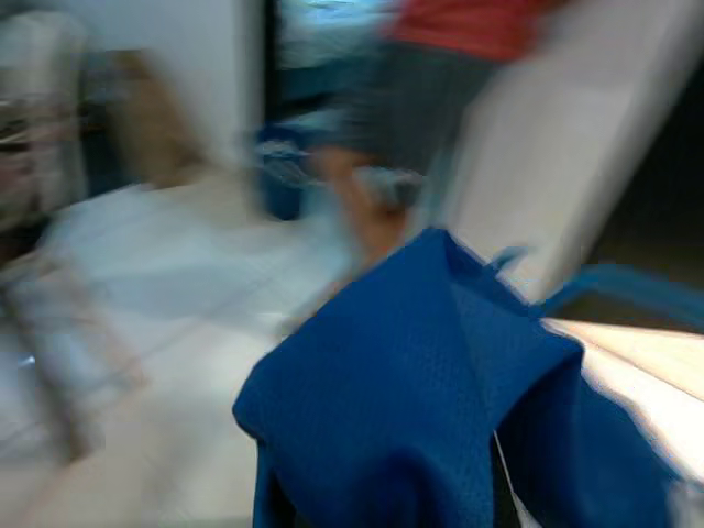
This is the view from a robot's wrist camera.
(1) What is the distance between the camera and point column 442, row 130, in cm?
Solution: 93.9 cm
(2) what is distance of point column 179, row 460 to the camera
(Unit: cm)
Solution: 88.9 cm
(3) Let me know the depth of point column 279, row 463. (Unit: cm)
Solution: 6.6 cm
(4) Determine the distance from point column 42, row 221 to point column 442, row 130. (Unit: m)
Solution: 0.798 m
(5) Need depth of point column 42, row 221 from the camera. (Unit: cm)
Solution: 82.8 cm
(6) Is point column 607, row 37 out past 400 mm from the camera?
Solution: yes
